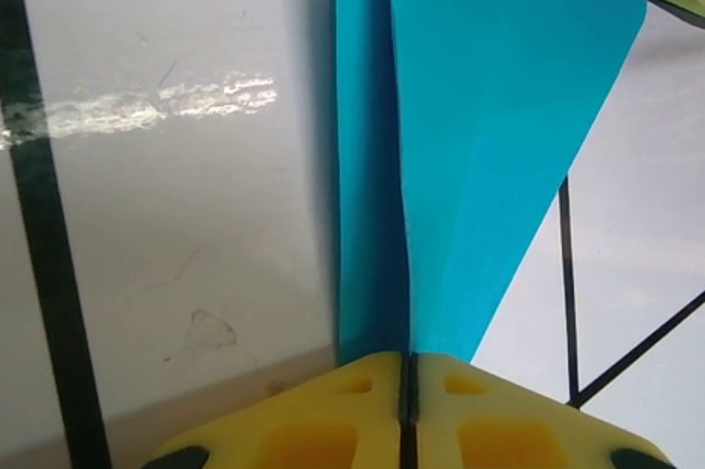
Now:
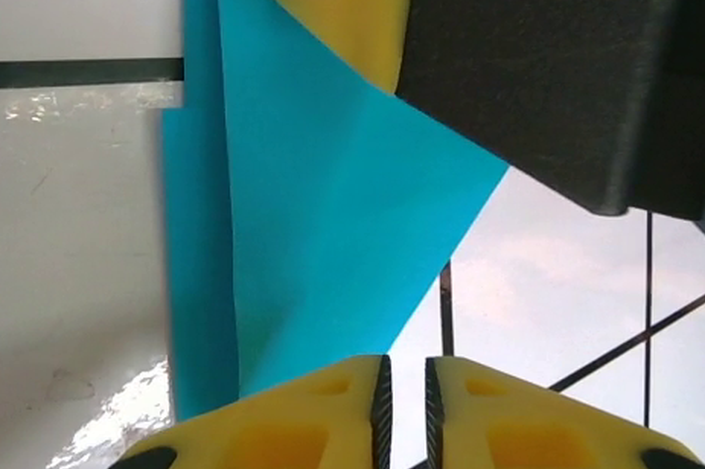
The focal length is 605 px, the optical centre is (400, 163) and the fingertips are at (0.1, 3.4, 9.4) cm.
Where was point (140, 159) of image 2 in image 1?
[286, 51]
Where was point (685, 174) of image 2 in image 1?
out of view
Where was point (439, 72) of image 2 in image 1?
out of view
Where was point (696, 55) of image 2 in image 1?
out of view
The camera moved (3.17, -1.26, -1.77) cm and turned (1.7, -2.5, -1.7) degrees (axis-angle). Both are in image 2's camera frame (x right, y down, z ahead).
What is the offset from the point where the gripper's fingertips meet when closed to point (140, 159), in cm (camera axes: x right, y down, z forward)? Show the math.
In image 1: (286, 51)
Lens distortion: small
With the camera's turn undone = (286, 51) rotated by (-1.7, 2.5, 1.7) degrees = (317, 67)
Shift in x = 317 - 140 = 177 px
Pixels from centre = 317 - 400 = -83 px
Depth = (focal length * move right - pixels from centre * move ahead) / shift = (605 * 3.17 - (-83) * (-1.77)) / 177 = (1917.85 - 146.91) / 177 = 1770.94 / 177 = 10.0 cm
Right of the camera = (x - centre x) * depth / focal length = (140 - 400) * 10.0 / 605 = -4.3 cm
Down from the camera = (y - centre y) * depth / focal length = (159 - 163) * 10.0 / 605 = -0.1 cm
Offset = (right, down, depth) - fingertips = (-4.3, -0.1, 10.0) - (0.1, 3.4, 9.4) = (-4.4, -3.5, 0.6) cm
Between the fingers? no
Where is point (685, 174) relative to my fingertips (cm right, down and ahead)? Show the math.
In image 1: out of view, so can't triangulate
Depth by eye ~ 8.3 cm
Right of the camera = (x - centre x) * depth / focal length = (685 - 400) * 8.3 / 605 = 3.9 cm
Down from the camera = (y - centre y) * depth / focal length = (174 - 163) * 8.3 / 605 = 0.2 cm
Offset = (right, down, depth) - fingertips = (3.9, 0.2, 8.3) - (0.1, 3.4, 9.4) = (3.8, -3.2, -1.1) cm
Between the fingers? no
